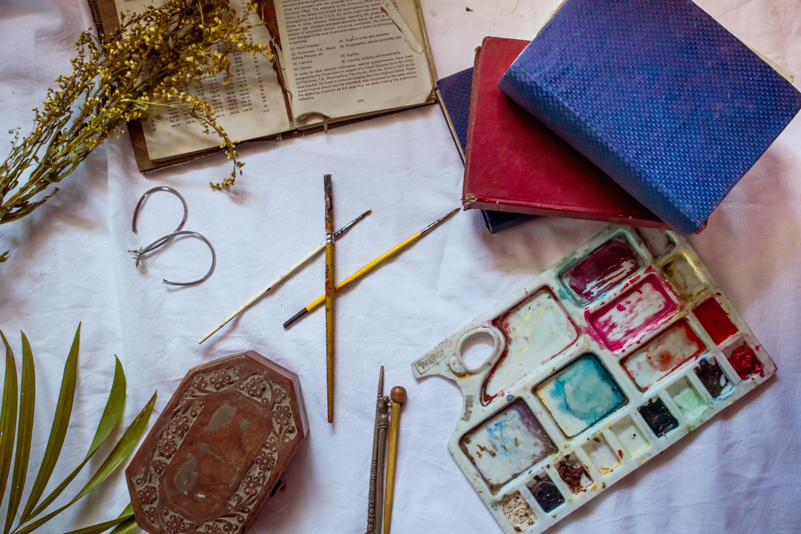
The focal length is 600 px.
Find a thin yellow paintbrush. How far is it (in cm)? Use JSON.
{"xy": [330, 290], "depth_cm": 44.6}
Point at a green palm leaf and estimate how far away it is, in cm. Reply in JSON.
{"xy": [58, 427], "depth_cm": 42.2}
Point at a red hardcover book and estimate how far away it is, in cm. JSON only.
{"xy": [531, 157], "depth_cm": 40.6}
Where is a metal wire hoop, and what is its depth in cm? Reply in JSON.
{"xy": [168, 238], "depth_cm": 46.0}
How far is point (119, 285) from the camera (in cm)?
45.7
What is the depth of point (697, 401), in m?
0.435
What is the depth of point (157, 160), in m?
0.460
